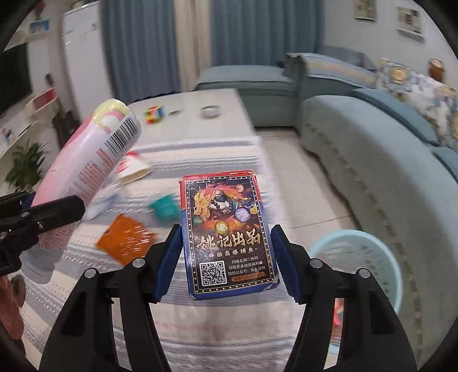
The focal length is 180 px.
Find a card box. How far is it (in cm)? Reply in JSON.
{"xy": [229, 237], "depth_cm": 11.4}
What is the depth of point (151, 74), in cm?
166.5
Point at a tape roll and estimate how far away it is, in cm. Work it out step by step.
Location: (210, 111)
Endpoints: (200, 113), (220, 111)
Size in the image = sqrt((220 - 200)^2 + (113 - 111)^2) = 20 px
Physical size: about 7.3 cm
Distance = focal length * physical size / size in the image = 180 * 7.3 / 20 = 65.7 cm
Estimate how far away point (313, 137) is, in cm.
97.8
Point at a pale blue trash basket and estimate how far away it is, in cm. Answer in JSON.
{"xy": [361, 263], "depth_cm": 32.5}
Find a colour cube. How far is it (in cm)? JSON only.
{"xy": [155, 113], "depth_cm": 59.4}
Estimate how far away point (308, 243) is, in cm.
65.9
